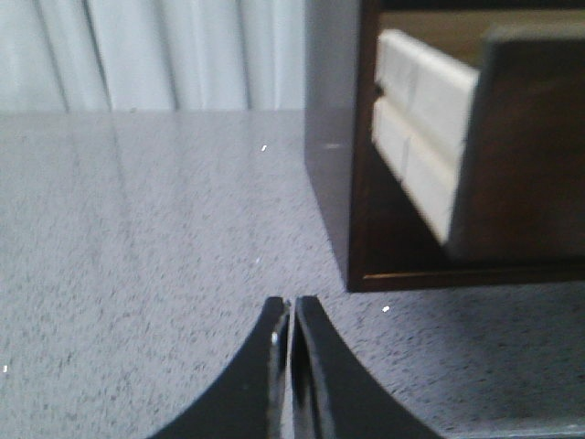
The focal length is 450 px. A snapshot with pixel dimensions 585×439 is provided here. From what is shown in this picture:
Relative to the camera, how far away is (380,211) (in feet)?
0.96

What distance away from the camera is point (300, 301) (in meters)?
0.11

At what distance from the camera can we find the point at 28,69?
0.72 meters

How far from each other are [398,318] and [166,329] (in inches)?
5.87

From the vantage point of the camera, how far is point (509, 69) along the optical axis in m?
0.13

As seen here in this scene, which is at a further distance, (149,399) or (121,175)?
(121,175)

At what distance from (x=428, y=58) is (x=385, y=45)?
0.06 m

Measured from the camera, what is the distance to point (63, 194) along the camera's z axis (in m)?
0.47

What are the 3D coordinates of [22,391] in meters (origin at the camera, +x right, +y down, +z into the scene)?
(-0.146, 0.103, 0.245)

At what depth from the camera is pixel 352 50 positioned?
25.8 centimetres

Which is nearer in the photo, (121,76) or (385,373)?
(385,373)

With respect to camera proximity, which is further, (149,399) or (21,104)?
(21,104)

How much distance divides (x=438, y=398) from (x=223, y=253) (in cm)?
19.3

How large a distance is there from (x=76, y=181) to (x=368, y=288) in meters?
0.35

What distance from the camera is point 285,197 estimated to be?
1.515 feet

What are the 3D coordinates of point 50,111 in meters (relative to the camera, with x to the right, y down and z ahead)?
(-0.400, -0.149, 0.752)

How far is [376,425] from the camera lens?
64 mm

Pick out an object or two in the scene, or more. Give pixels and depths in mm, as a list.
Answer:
- grey counter [137,239]: 388 mm
